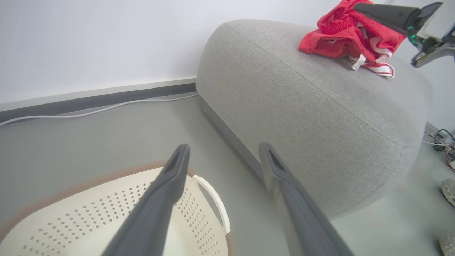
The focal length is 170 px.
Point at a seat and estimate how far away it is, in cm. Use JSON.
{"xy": [302, 99], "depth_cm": 33.8}
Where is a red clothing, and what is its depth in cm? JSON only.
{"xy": [341, 35], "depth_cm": 34.2}
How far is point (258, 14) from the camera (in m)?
0.711
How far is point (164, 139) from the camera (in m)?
0.567
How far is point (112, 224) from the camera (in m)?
0.364
